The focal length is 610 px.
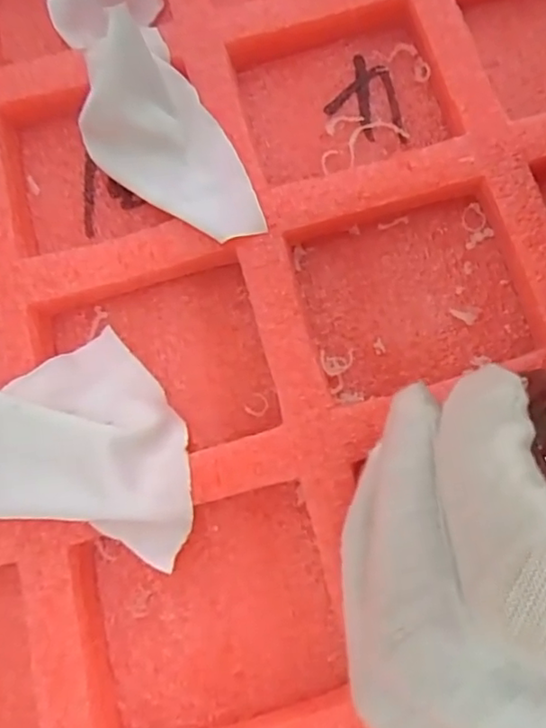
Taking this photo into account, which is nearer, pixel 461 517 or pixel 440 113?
pixel 461 517

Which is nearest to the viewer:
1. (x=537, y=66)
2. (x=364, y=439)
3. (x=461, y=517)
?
(x=461, y=517)

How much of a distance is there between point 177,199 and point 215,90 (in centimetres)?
4.0

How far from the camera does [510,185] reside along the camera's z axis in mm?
177

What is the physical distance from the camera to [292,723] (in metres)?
0.169

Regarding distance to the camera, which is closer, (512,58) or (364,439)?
(364,439)

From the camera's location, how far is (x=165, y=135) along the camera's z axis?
0.192 m

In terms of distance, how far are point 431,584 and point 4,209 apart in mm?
166

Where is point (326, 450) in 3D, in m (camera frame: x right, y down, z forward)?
(0.015, 0.023, 0.175)

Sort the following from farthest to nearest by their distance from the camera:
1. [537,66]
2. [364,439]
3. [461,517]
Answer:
[537,66]
[364,439]
[461,517]

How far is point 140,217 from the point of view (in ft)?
0.669

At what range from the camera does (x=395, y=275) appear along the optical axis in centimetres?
19.2

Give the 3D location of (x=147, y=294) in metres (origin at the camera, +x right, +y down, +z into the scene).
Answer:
(-0.040, -0.023, 0.201)

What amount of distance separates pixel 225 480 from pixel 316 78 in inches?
5.41

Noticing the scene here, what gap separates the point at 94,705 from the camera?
0.578ft

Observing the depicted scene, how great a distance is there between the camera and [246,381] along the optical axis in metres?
0.194

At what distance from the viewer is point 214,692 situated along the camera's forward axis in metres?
0.185

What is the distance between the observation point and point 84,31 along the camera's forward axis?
0.693ft

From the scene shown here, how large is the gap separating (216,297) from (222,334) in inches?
0.48

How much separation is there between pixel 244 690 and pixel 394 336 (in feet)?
0.350

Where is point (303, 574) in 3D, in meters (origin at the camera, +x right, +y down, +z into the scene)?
(0.009, 0.059, 0.186)

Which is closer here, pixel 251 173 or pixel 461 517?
pixel 461 517

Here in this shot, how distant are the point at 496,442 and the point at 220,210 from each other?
0.113 metres
